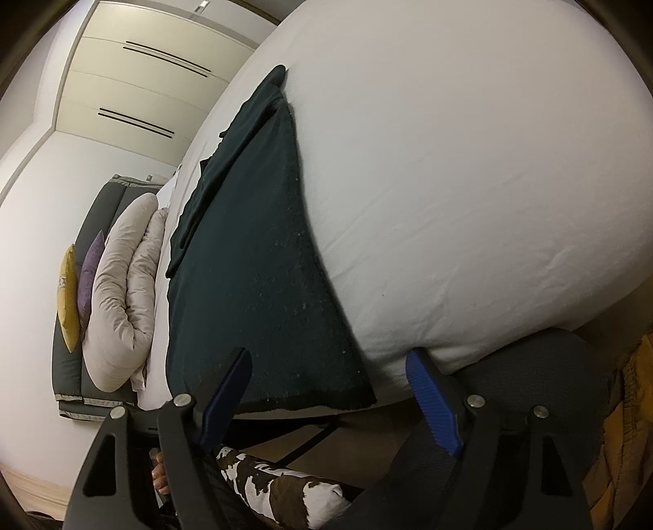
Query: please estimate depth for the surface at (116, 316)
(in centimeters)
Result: From where the picture was taken, the surface at (116, 316) is about 63.0 centimeters away.
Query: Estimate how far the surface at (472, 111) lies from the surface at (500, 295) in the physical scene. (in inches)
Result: The segment joining the surface at (500, 295) and the surface at (472, 111) has a length of 3.5 inches.
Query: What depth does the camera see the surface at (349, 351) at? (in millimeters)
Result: The depth of the surface at (349, 351) is 117 millimeters.
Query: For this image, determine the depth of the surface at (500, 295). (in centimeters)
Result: Relative to the camera, the surface at (500, 295) sits at a depth of 7.9 centimeters.
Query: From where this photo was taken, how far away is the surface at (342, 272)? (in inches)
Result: In this image, the depth of the surface at (342, 272) is roughly 5.2 inches.
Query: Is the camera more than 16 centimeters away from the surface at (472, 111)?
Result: Nope.
